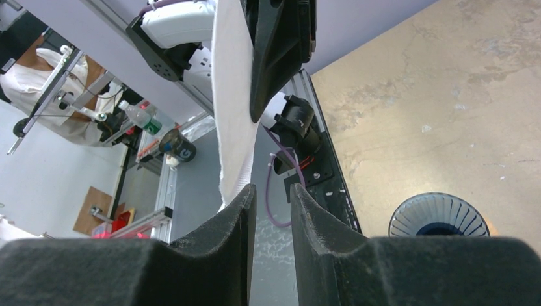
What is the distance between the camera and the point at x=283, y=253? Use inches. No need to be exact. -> The depth is 22 inches.
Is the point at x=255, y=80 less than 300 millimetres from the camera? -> Yes.
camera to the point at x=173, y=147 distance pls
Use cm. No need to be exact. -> Somewhere near 89 centimetres.
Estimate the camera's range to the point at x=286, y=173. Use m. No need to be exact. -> Looks like 0.66 metres.
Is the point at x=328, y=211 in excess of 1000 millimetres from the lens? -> No.
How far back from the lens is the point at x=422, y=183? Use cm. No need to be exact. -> Roughly 48 centimetres from the viewpoint.
